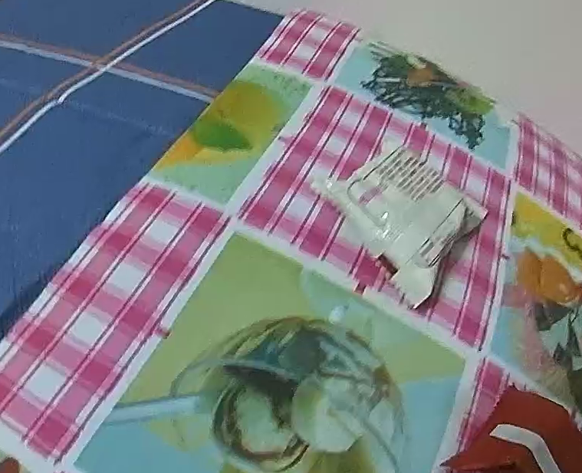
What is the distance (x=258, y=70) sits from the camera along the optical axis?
0.928ft

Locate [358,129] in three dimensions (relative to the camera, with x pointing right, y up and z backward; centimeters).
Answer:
(4.0, 6.2, -26.5)

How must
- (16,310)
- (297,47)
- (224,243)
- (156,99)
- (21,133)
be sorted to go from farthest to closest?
(297,47), (156,99), (21,133), (224,243), (16,310)

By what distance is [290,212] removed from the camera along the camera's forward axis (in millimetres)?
216

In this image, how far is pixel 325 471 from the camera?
0.485ft

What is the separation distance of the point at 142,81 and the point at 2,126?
0.088 meters

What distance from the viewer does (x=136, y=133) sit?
9.34 inches

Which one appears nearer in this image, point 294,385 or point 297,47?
point 294,385

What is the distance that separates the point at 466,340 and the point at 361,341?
0.171 ft

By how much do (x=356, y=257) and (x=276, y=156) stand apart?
6.7cm

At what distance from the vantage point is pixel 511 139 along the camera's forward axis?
0.290 m

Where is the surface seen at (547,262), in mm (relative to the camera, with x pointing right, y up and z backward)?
(146, -4, -240)

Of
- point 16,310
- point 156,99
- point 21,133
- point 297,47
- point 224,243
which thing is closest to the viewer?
point 16,310

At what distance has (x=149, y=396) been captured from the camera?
0.489ft

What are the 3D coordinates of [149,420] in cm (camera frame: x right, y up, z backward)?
(-4.7, -6.1, -14.4)

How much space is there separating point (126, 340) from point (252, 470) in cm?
6.5

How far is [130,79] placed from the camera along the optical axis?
0.894 ft

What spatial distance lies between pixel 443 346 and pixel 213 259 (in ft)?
0.341

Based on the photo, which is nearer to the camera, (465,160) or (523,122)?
(465,160)

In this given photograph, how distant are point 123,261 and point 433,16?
285 mm

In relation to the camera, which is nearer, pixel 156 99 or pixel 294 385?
pixel 294 385

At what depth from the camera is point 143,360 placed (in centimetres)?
15.7

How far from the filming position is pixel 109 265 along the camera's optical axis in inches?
7.09
